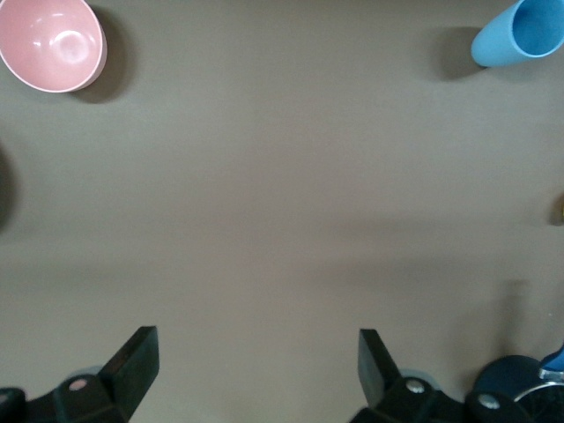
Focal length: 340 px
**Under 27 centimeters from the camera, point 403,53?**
no

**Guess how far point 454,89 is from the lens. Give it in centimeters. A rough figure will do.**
Approximately 53 centimeters.

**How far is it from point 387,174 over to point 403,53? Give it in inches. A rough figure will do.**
Roughly 7 inches in a straight line.

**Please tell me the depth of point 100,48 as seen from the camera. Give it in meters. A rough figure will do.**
Point 100,48 sits about 0.45 meters away.

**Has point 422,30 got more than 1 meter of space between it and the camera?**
no

